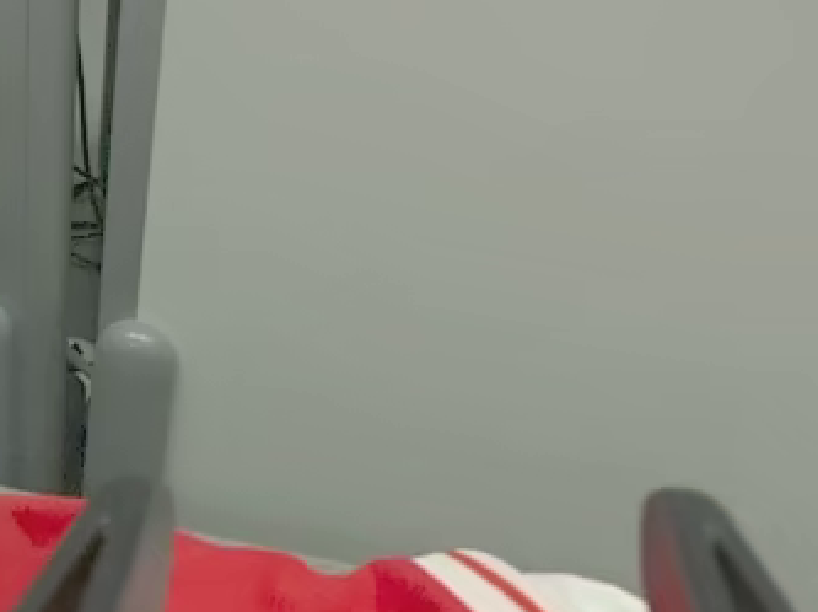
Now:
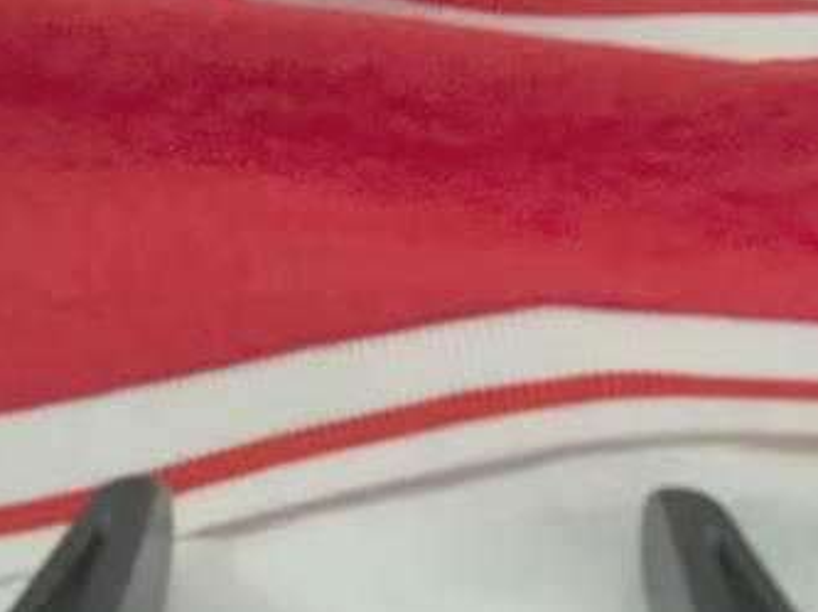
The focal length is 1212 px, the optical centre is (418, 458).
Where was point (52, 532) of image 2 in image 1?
out of view
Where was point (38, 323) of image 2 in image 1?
out of view
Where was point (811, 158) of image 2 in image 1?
out of view
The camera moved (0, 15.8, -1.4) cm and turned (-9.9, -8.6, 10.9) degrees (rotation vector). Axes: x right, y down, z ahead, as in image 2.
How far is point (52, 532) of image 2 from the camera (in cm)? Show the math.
Same point in image 1: out of view, so can't triangulate
Depth by eye ≈ 11.5 cm
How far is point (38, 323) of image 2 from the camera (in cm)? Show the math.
Same point in image 1: out of view, so can't triangulate
Depth by eye ≈ 12.9 cm
